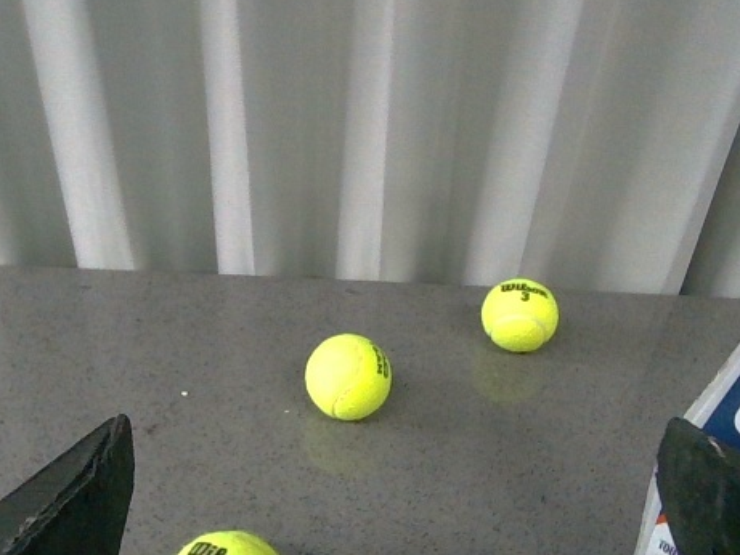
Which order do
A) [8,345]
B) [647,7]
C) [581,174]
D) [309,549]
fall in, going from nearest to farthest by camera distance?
[309,549], [8,345], [647,7], [581,174]

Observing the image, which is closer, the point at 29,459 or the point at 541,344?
the point at 29,459

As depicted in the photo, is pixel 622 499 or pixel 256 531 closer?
pixel 256 531

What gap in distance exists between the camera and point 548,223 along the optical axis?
0.690 m

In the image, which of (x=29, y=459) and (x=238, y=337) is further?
(x=238, y=337)

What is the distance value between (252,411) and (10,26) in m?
0.419

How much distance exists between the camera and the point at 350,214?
67.4 cm

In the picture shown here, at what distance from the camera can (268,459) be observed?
18.00 inches

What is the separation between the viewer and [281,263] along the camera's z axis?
70.8 cm

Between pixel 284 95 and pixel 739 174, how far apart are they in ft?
1.543

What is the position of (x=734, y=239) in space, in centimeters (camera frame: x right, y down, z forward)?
(39.6, -4.0, 72.0)

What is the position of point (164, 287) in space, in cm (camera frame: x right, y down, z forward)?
(-21.4, 1.1, 65.5)

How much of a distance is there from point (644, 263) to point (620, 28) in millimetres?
252

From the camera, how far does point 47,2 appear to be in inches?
21.46

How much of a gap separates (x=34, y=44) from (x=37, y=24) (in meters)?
0.021

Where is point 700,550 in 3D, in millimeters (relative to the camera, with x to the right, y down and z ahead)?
(46, 38, 90)

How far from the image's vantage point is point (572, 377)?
58.4 centimetres

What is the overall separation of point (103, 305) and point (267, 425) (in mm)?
241

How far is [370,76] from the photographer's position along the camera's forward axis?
0.600m

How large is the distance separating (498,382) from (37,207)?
0.516 m

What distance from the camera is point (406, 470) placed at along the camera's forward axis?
0.460 meters

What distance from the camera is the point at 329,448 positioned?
47.4 cm

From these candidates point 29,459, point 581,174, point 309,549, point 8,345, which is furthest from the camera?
point 581,174
